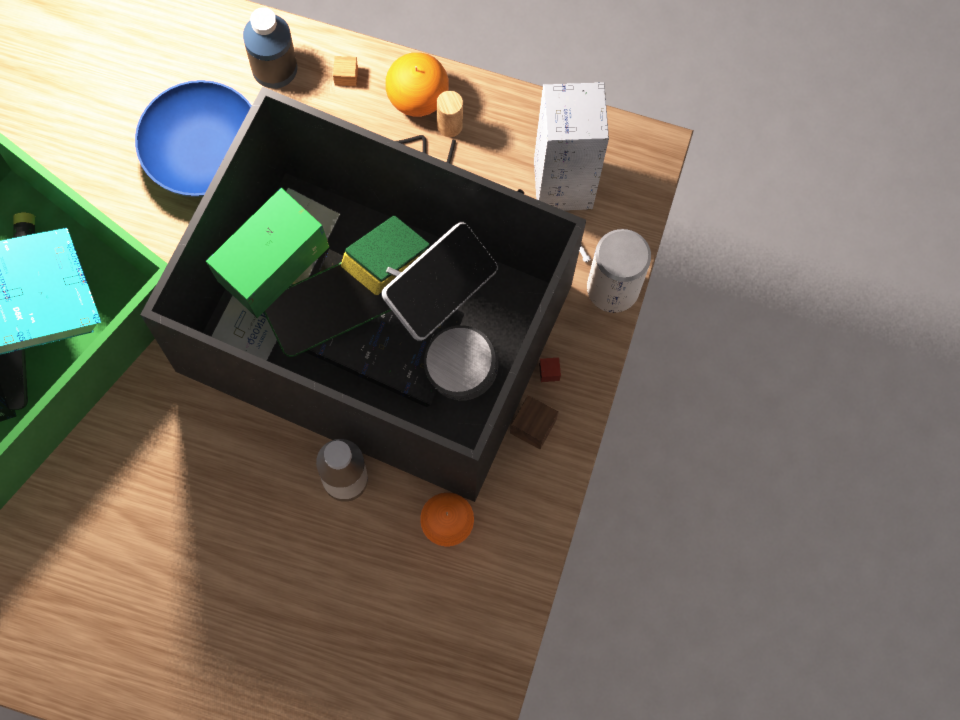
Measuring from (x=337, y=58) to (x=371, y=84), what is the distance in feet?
0.183

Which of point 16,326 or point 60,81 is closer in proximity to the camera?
point 16,326

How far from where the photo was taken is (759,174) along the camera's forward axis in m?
2.812

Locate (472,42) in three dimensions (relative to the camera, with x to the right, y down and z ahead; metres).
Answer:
(-0.014, -0.603, 2.879)

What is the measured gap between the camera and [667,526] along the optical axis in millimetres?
2618

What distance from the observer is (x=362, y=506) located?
1.811m

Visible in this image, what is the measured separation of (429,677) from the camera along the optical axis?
69.07 inches

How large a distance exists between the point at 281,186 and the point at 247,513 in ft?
1.381

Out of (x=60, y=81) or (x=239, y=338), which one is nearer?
(x=239, y=338)

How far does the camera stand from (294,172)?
6.279ft

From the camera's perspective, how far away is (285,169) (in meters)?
1.918

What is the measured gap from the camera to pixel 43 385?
1.843 m

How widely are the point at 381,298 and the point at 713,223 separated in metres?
1.164

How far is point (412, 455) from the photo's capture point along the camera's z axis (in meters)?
1.719

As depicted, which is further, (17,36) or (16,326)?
(17,36)

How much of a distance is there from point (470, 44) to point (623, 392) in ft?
2.415

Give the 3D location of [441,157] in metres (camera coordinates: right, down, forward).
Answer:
(-0.049, -0.259, 1.943)
